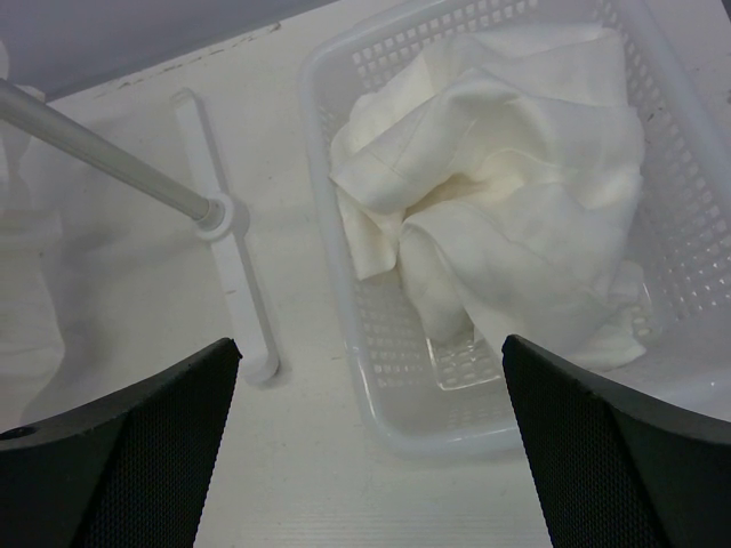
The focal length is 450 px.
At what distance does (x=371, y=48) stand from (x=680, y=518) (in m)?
0.40

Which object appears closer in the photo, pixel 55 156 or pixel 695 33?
pixel 695 33

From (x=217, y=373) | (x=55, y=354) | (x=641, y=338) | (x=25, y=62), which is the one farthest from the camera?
(x=25, y=62)

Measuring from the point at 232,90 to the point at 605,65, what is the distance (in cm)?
42.3

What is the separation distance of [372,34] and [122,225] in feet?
1.22

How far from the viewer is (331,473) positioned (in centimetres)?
39.6

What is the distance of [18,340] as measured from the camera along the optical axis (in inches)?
16.40

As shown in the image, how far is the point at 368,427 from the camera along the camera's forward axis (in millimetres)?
293

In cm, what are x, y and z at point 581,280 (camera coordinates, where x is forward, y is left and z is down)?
(25.5, -11.8, -0.1)

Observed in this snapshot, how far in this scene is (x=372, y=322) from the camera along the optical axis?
0.33 metres

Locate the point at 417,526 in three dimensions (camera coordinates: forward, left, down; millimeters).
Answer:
(366, -35, 202)

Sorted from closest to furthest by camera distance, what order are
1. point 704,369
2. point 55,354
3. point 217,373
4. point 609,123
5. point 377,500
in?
point 217,373 < point 704,369 < point 609,123 < point 377,500 < point 55,354

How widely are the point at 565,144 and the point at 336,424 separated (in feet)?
0.96

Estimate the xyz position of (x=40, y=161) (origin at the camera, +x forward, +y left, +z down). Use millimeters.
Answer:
(617, 464, -166)

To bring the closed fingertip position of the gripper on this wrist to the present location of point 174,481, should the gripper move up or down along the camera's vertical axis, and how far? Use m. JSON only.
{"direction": "down", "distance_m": 0.027}

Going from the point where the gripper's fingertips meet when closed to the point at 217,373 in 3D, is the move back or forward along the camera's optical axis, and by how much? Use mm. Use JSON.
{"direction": "back", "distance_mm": 21}

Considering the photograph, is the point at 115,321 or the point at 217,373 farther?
the point at 115,321

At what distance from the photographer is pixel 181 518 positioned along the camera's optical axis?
0.10 meters

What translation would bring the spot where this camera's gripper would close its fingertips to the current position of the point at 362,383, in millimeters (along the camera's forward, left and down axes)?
(151, 7, 50)

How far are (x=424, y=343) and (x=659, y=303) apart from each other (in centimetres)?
18.8

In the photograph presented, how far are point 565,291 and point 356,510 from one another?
0.855 ft

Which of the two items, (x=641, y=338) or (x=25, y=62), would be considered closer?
(x=641, y=338)

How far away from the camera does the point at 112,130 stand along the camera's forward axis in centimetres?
58.8

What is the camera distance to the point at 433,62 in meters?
0.35

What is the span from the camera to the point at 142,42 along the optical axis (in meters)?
0.59

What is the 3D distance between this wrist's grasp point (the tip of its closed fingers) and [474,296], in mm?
160

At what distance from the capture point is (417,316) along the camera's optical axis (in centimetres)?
39.5
